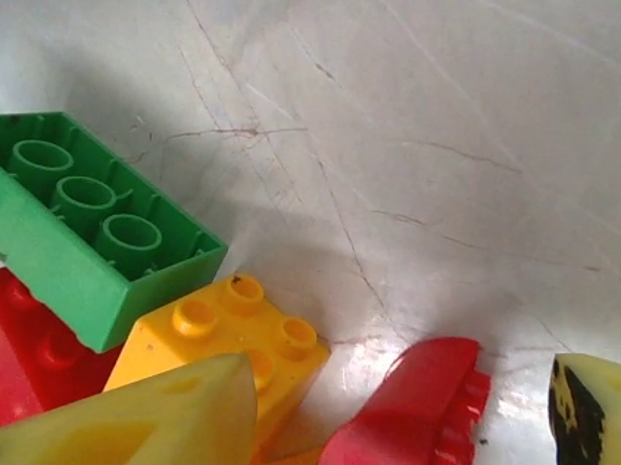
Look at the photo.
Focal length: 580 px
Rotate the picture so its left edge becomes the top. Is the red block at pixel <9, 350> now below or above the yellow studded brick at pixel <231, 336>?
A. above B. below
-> A. above
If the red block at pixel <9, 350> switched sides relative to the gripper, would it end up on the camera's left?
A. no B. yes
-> A. no
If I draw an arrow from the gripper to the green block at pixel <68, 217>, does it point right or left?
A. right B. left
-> B. left
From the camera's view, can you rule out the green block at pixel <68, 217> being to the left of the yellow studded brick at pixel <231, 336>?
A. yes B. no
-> B. no
